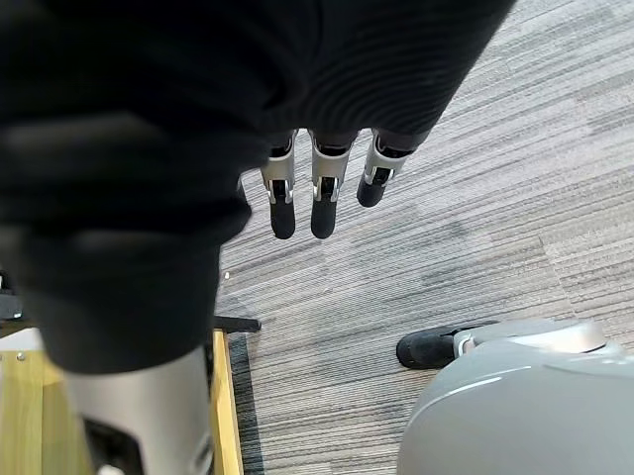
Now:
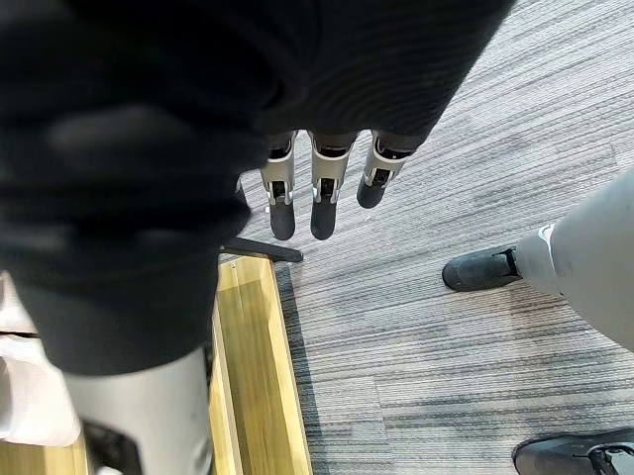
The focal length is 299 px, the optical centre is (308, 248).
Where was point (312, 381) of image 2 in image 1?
[264, 468]
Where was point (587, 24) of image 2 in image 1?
[513, 132]
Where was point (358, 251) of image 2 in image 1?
[315, 323]
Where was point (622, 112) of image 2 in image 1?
[546, 208]
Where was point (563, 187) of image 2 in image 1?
[500, 272]
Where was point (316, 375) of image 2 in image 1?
[269, 461]
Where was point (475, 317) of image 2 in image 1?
[428, 396]
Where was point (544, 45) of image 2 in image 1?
[477, 147]
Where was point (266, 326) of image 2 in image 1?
[216, 405]
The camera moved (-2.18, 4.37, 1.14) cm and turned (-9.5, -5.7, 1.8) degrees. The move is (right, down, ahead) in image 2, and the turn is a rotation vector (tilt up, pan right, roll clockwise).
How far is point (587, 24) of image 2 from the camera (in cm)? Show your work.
Match in image 1: (513, 132)
Lens distortion: too large to triangulate
Estimated depth ~ 46.5 cm
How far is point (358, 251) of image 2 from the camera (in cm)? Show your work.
Match in image 1: (315, 323)
Lens distortion: small
With the camera's turn undone = (315, 323) rotated by (9.5, 5.7, -1.8) degrees = (346, 272)
Disparity in y = 272 - 251 = 21 px
Pixels from centre = 272 - 248 = 24 px
Depth = (focal length * move down - pixels from centre * move ahead) / disparity = (299 * 4.37 - 24 * 1.14) / 21 = (1306.63 - 27.36) / 21 = 1279.27 / 21 = 60.9 cm
